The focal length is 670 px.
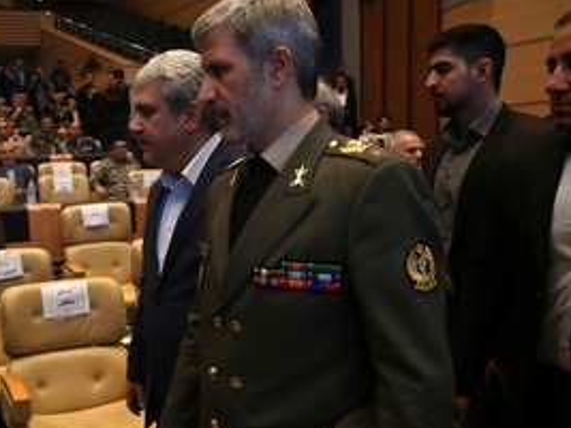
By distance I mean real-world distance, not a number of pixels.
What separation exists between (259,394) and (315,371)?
108 mm

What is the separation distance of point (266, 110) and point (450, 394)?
22.9 inches

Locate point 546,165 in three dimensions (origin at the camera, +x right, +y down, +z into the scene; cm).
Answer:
(67, -12, 194)

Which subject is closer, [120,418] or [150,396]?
[150,396]

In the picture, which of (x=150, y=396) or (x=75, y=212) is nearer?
(x=150, y=396)

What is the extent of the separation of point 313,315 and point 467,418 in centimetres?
115

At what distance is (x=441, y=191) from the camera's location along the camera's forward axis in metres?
2.55

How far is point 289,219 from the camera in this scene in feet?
3.84

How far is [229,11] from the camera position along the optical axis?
124cm

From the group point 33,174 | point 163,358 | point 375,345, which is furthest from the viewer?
point 33,174

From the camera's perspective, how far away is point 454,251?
2.19 metres

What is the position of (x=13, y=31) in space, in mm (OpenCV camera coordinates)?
(-8158, -5528, 19479)

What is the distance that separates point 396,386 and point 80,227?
3.65 meters

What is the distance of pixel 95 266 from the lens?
4037mm

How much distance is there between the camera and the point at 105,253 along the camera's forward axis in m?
4.08

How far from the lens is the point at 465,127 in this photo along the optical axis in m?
2.50

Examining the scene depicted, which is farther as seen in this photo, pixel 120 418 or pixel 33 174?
pixel 33 174

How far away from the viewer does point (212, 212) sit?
140cm

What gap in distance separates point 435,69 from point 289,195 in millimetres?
1440

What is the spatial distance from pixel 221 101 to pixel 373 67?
7619 mm

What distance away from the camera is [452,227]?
7.60 ft

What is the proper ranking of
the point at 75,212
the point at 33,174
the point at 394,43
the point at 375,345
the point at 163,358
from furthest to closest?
the point at 394,43 > the point at 33,174 > the point at 75,212 > the point at 163,358 > the point at 375,345

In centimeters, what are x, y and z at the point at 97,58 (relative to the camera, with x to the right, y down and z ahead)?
(-502, -413, 1758)
